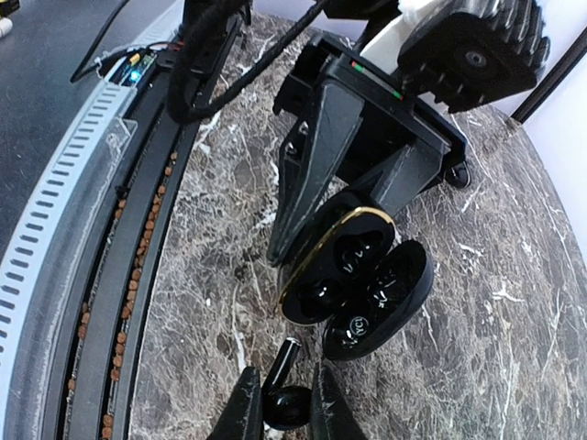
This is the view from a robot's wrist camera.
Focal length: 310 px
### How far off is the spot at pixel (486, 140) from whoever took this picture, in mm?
About 482 millimetres

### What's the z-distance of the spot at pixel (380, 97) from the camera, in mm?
About 131 millimetres

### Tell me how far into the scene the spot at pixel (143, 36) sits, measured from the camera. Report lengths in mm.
About 351 millimetres

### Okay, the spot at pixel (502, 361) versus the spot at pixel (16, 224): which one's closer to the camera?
The spot at pixel (16, 224)

